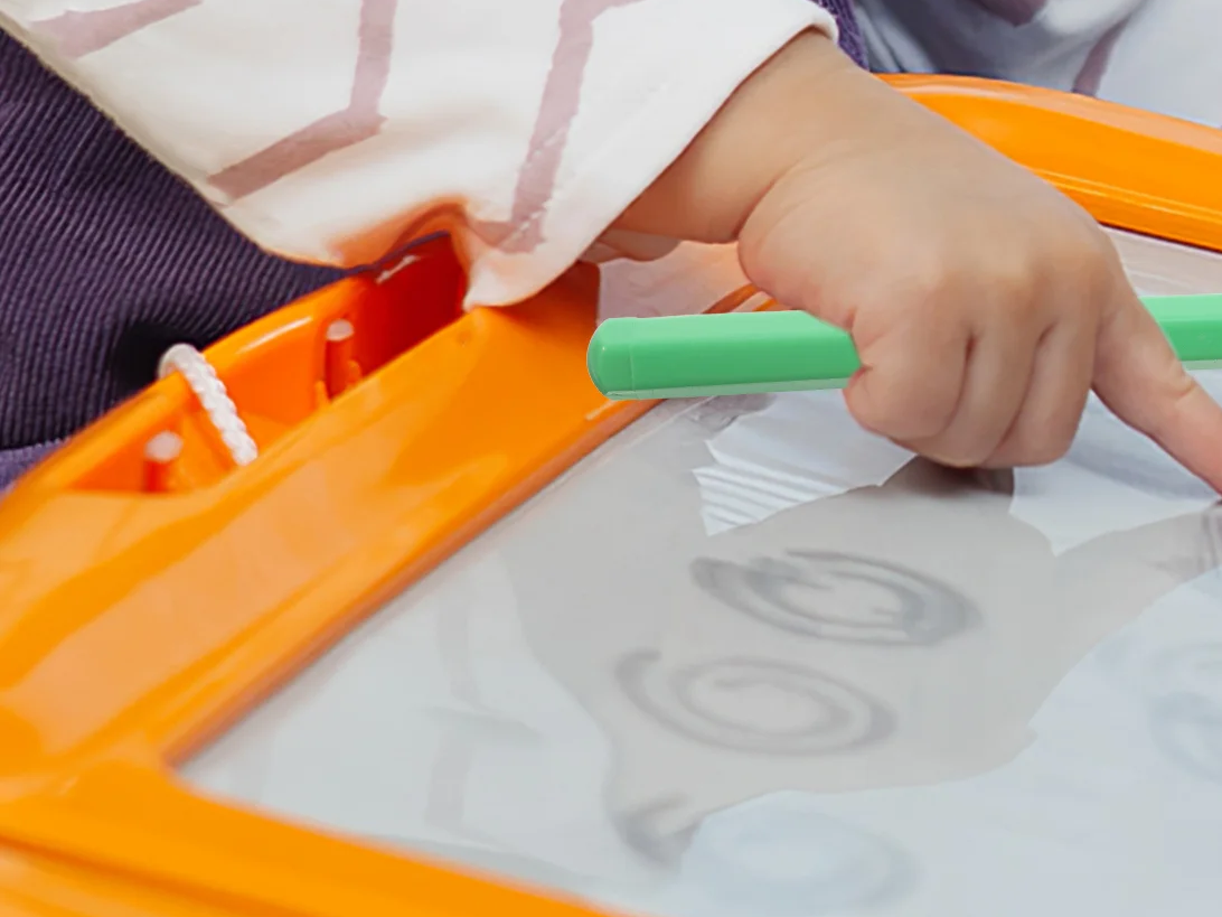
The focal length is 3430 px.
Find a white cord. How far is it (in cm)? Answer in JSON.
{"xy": [212, 401], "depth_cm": 56.0}
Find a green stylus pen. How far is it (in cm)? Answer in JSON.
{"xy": [837, 359], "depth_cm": 55.5}
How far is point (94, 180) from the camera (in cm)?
65.5
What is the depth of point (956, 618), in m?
0.516
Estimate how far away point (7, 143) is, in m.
0.650
